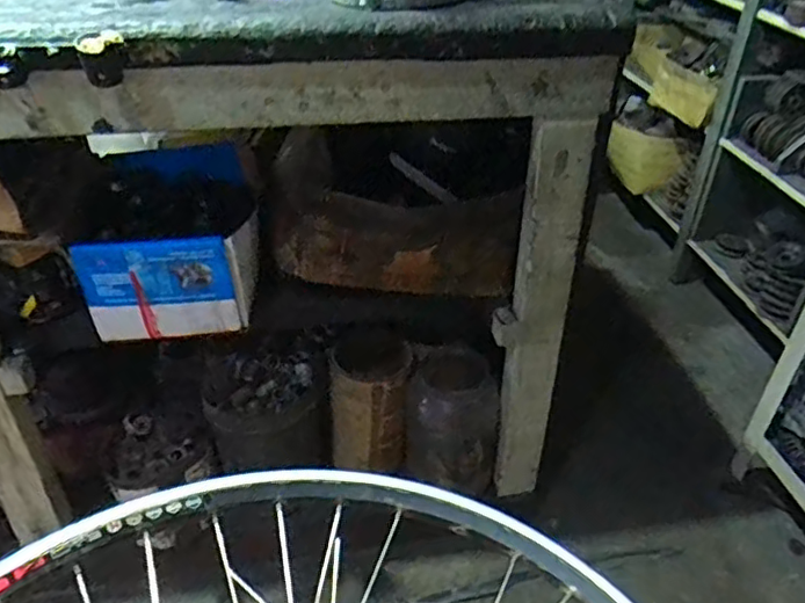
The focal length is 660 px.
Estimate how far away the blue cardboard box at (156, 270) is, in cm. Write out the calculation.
Edge pixels: (162, 149), (162, 338)
Physical span ≈ 26.8 cm
Span in the image = 338 - 149 = 189 px
Depth = focal length * physical span / span in the image = 660 * 26.8 / 189 = 93.6 cm
